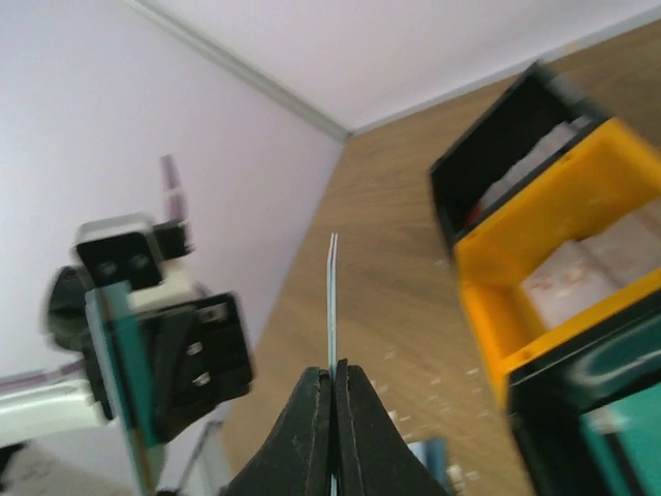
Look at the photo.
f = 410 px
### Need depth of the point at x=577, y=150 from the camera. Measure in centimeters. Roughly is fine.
28

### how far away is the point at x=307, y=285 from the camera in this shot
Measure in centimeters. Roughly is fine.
77

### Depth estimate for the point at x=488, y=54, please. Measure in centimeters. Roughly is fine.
52

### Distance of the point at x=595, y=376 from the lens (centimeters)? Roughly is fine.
24

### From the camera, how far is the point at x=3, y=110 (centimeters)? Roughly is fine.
69

